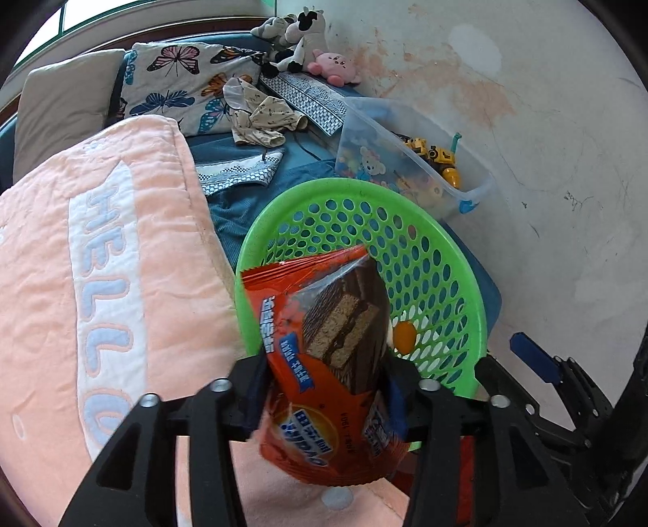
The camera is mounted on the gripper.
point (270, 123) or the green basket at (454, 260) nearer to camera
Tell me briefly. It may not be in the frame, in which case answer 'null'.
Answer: the green basket at (454, 260)
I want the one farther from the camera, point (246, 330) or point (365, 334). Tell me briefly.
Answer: Point (246, 330) sits farther back.
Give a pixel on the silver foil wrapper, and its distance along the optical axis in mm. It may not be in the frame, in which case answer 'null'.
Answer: null
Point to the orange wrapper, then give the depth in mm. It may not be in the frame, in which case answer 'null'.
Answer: (324, 364), 84 millimeters
